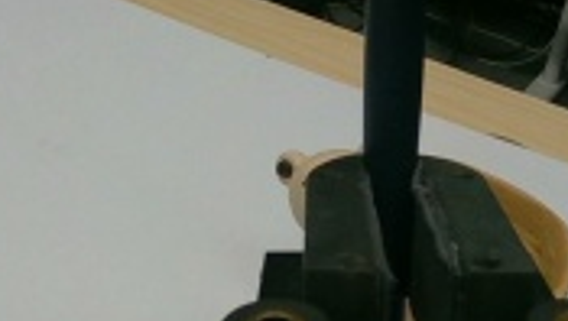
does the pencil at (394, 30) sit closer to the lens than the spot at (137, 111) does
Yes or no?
yes
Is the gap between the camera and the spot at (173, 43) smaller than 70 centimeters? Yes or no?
yes
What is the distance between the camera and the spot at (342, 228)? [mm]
76 millimeters
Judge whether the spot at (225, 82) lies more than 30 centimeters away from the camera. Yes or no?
yes
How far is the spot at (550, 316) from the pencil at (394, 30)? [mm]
35 millimeters
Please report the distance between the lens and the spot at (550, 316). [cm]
6.7 centimeters
